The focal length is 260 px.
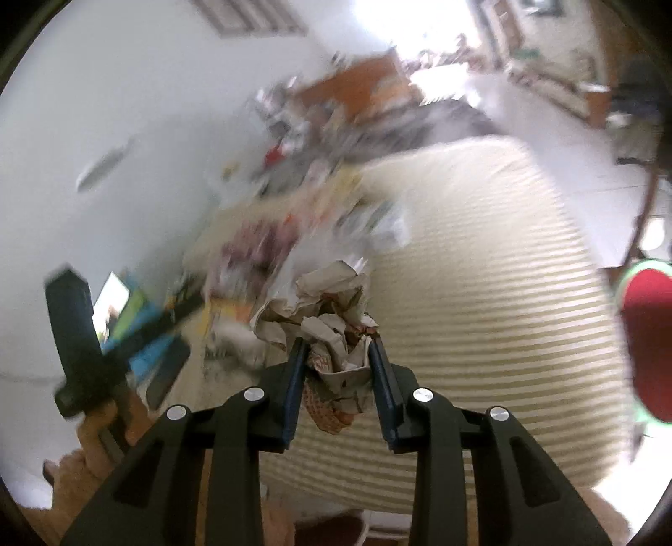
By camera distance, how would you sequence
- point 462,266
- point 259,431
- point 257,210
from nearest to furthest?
point 259,431 → point 462,266 → point 257,210

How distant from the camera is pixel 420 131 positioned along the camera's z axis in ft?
1.57

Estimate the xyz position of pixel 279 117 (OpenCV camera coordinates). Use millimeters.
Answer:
(-284, -830, 1078)

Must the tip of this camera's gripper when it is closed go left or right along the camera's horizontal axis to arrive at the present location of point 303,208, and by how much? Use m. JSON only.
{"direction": "left", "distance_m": 0.042}

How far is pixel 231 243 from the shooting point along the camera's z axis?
0.39 m

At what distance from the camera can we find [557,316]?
0.531ft

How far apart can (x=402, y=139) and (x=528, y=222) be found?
0.37 meters

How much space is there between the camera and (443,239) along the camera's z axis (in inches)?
10.93

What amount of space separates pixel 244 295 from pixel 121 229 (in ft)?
1.76

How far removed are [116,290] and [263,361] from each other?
36.8 cm

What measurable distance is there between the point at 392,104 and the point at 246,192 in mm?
537

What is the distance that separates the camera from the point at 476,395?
0.17 metres

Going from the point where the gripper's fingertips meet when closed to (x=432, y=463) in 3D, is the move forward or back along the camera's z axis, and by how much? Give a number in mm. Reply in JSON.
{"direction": "back", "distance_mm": 81}

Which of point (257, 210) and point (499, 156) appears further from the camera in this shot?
point (257, 210)

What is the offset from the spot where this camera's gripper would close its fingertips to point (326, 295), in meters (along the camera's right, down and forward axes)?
(-0.006, -0.030, -0.007)

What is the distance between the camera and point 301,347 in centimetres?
10.8

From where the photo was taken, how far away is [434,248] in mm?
276

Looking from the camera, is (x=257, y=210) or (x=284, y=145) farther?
(x=284, y=145)

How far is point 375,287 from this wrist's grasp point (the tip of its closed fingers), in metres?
0.17

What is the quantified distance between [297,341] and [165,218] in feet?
2.63

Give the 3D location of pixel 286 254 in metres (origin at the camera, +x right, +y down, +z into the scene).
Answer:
(-0.079, -0.044, 0.397)

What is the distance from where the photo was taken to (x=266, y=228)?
0.37 meters

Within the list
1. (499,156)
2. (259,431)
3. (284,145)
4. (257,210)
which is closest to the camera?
(259,431)

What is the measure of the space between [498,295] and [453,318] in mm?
49

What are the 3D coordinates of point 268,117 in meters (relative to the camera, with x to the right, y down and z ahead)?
(-0.346, -0.836, 1.075)

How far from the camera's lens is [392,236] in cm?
28.6

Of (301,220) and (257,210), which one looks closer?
(301,220)
